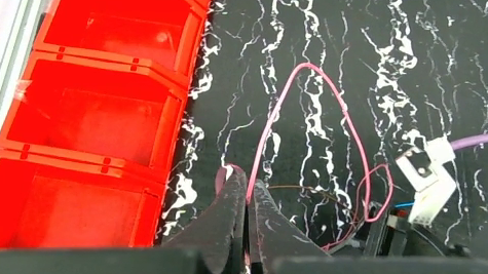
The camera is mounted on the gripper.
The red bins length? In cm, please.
17.8
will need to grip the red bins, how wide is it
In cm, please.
11.7
